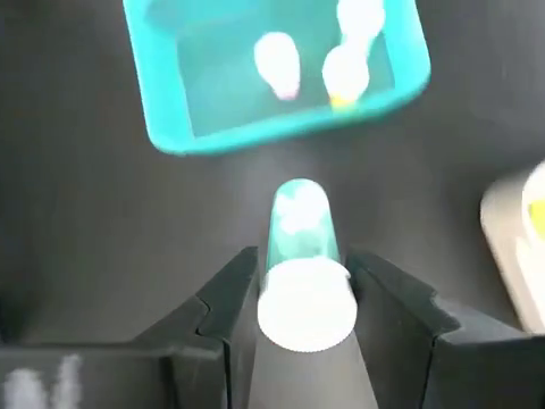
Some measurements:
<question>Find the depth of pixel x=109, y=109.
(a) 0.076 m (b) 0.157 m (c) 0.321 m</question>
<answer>c</answer>
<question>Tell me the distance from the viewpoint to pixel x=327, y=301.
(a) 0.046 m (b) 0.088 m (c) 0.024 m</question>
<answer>b</answer>
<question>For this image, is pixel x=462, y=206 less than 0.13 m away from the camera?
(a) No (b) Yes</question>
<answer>a</answer>
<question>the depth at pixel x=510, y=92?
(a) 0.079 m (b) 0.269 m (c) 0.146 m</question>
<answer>b</answer>
